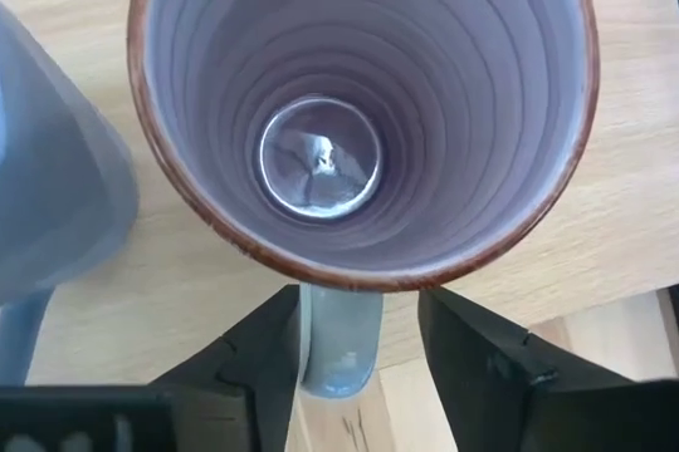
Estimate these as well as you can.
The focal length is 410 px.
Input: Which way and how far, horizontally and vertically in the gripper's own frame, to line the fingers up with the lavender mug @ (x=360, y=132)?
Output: You'd move 0.4 cm right and 3.6 cm up.
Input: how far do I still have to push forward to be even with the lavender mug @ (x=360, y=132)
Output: About 6.0 cm, forward only.
